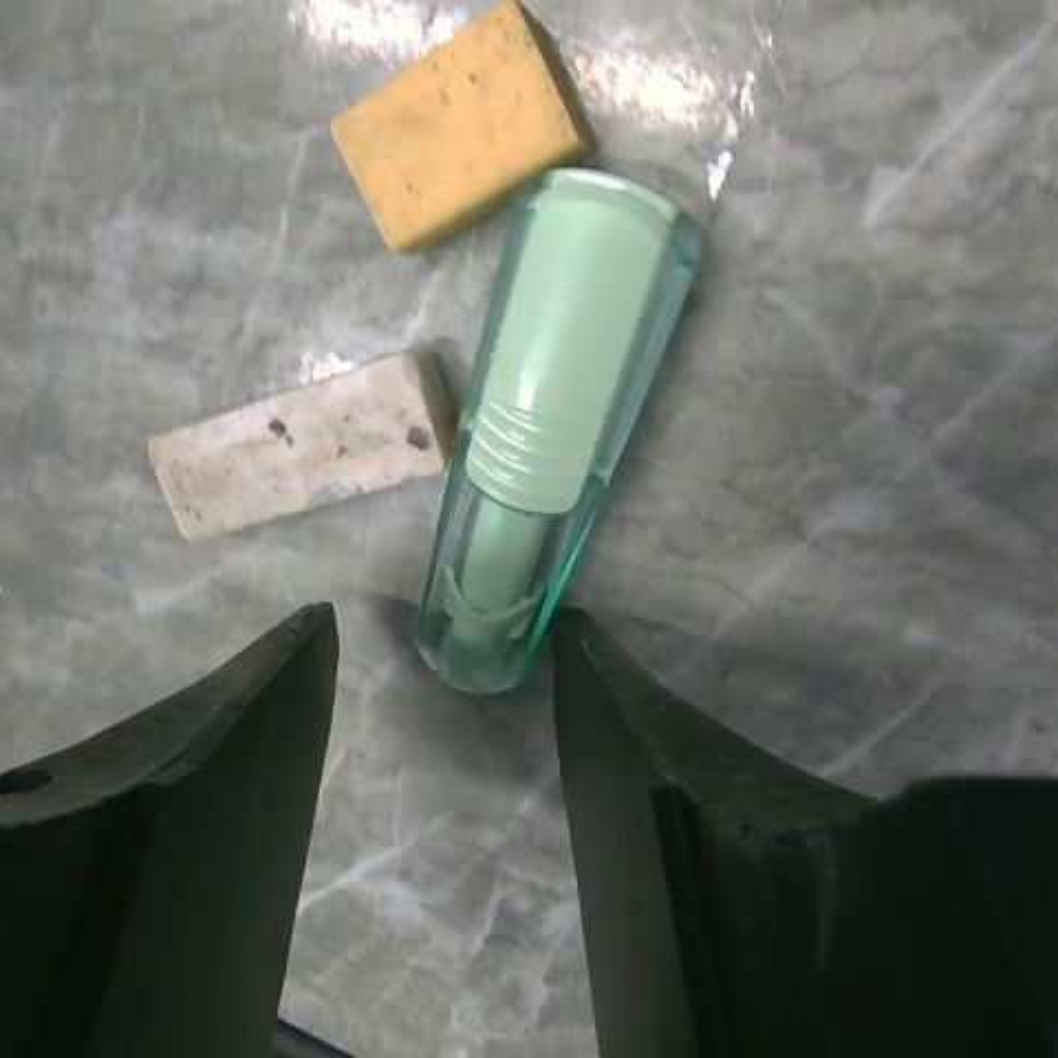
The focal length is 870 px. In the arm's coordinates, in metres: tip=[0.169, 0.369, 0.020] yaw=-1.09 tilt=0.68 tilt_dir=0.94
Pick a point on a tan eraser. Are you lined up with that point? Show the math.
Tan eraser: at (358, 430)
Spot straight below the gripper: (439, 632)
Error right in the picture ≈ -0.012 m
Error up in the picture ≈ 0.035 m
Picture right, in the arm's axes = (cos(yaw), sin(yaw)) = (cos(-1.09), sin(-1.09)) = (0.462, -0.887)
Picture up, in the arm's axes = (-sin(yaw), cos(yaw)) = (0.887, 0.462)
Move = error right × picture right + error up × picture up = -0.012 × (0.462, -0.887) + 0.035 × (0.887, 0.462) = (0.026, 0.027) m
New position = tip + move = (0.169, 0.369) + (0.026, 0.027) = (0.195, 0.396) m
Distance to move = √(0.026² + 0.027²) = 0.037 m
Lined up (within 0.02 m)? 0.037 ≥ 0.02, so no
